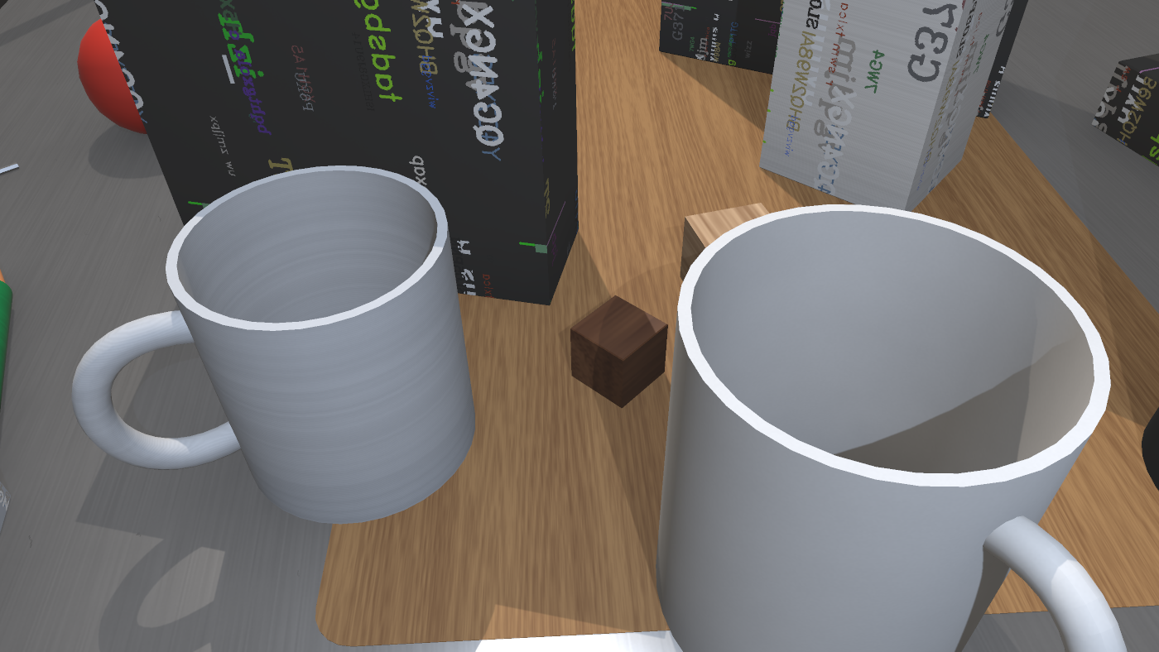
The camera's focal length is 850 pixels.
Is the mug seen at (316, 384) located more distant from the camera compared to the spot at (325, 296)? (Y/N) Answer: N.
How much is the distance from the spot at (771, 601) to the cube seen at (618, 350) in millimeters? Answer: Roughly 121 millimeters.
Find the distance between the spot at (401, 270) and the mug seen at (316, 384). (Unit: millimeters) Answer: Roughly 76 millimeters.
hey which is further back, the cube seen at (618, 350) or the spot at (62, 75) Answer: The spot at (62, 75).
